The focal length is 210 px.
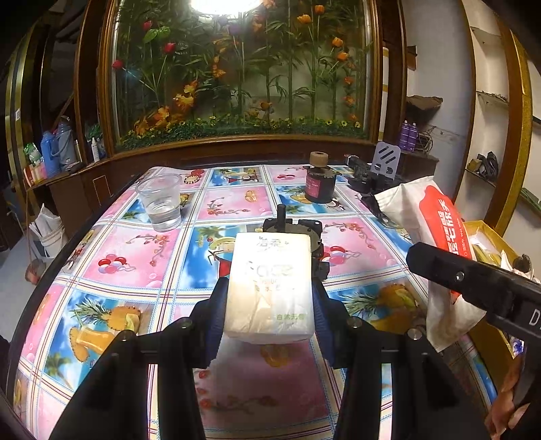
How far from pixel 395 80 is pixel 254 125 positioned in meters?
1.17

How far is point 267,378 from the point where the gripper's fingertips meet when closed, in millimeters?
87

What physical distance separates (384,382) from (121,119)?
1651mm

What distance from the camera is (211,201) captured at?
0.40m

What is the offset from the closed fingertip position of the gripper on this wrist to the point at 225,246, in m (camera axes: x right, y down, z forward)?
(-0.060, -0.009, 0.149)

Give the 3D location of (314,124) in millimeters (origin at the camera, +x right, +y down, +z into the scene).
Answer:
(302, -687, 1244)

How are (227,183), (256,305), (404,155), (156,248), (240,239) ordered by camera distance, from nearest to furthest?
1. (256,305)
2. (240,239)
3. (156,248)
4. (227,183)
5. (404,155)

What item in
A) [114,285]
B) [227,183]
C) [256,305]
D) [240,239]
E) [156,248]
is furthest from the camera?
[227,183]

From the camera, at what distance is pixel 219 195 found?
1.376 feet

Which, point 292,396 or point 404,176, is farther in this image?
point 404,176

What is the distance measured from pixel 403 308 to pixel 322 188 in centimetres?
25.6

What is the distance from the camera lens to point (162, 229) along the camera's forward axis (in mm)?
305

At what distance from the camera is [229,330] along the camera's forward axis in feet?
0.32

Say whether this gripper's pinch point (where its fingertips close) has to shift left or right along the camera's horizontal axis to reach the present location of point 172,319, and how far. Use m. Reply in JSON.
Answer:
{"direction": "left", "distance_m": 0.097}

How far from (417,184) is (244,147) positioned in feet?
3.88

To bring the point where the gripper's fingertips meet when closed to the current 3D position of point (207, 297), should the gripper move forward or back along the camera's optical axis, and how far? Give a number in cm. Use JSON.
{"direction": "forward", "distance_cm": 7.6}

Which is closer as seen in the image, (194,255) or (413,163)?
(194,255)

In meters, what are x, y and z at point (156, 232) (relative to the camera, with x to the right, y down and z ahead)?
(-0.183, 0.008, 0.303)

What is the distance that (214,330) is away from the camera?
8.1 cm

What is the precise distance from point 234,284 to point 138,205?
1.172 ft

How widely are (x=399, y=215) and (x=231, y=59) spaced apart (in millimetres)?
1323

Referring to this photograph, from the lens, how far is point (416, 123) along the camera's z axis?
3.954 ft

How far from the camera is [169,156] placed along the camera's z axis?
3.671 ft

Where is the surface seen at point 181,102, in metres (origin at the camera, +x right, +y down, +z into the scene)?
(-0.527, -0.753, 1.004)

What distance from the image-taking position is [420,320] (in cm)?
16.9

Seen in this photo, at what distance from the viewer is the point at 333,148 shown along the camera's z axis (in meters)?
1.26

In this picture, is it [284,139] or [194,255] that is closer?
[194,255]
